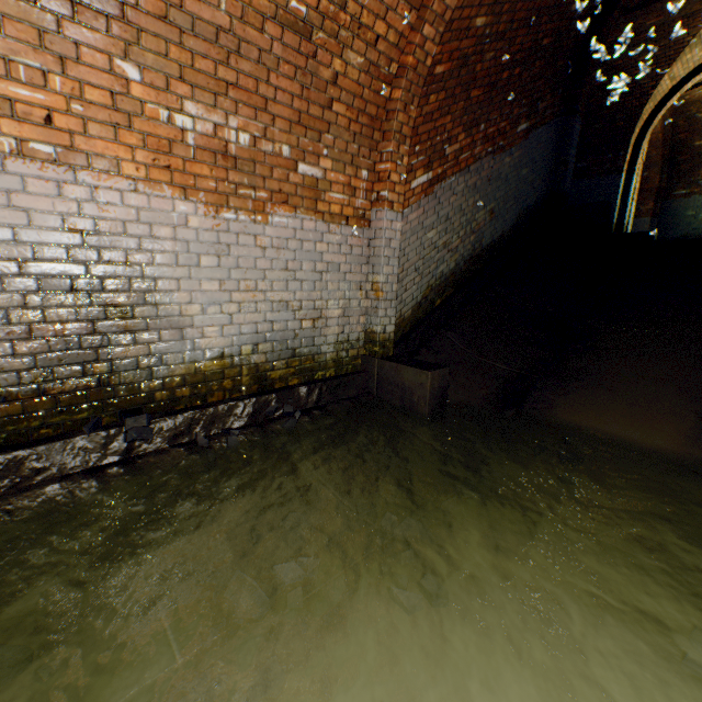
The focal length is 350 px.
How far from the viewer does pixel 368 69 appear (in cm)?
312

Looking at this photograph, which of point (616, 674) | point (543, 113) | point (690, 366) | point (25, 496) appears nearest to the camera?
point (616, 674)

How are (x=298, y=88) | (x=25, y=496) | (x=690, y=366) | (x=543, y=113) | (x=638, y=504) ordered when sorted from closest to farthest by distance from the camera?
(x=25, y=496) → (x=638, y=504) → (x=298, y=88) → (x=690, y=366) → (x=543, y=113)

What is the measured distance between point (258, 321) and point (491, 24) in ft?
14.0

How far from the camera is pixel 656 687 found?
158 cm

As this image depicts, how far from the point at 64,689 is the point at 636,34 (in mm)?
13149

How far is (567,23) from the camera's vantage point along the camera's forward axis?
534 cm

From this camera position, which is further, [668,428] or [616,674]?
[668,428]

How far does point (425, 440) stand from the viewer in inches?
140

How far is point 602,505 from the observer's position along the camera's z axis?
2674mm

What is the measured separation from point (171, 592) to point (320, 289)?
2.59 m

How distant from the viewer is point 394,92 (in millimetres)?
3334

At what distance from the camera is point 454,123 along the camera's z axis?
434cm

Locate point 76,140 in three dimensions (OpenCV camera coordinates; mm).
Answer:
(-1622, -1240, 2072)

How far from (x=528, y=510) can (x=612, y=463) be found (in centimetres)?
85

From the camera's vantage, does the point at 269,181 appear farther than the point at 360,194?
No

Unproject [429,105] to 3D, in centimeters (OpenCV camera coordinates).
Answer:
(87, -272, 390)

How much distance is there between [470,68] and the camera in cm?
412

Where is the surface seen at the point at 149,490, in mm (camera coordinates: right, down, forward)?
(-1332, 925, 2322)

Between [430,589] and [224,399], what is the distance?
6.77ft

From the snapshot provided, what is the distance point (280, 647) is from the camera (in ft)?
5.60

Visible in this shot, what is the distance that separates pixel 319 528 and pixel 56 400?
189 cm

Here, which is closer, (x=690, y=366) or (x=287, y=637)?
(x=287, y=637)
